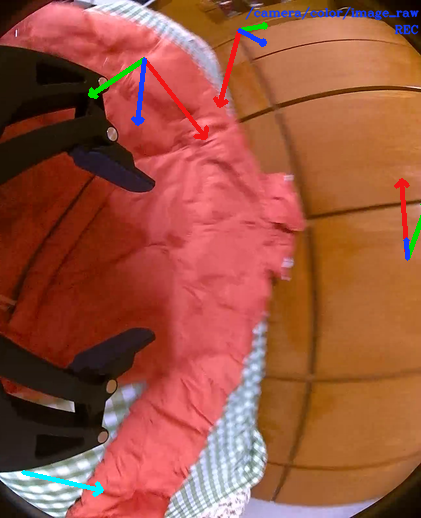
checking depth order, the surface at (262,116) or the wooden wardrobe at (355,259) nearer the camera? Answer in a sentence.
Between the surface at (262,116) and the wooden wardrobe at (355,259), the one closer to the camera is the wooden wardrobe at (355,259).
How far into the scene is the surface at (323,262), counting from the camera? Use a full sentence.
The camera's distance to the surface at (323,262) comes out to 0.447 metres.
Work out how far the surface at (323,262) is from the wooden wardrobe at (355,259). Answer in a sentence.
The distance from the surface at (323,262) to the wooden wardrobe at (355,259) is 0.091 metres.
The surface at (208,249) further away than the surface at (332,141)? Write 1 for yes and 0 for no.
0
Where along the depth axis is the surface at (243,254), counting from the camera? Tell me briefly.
The scene depth at the surface at (243,254) is 0.310 metres.
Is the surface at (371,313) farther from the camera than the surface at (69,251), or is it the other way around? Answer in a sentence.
Of the surface at (371,313) and the surface at (69,251), the one farther from the camera is the surface at (371,313).
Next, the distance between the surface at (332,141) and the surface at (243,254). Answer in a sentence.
The surface at (243,254) lies at a distance from the surface at (332,141) of about 0.459 metres.
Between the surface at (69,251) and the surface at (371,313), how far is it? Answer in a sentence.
The distance of the surface at (371,313) from the surface at (69,251) is about 0.595 metres.
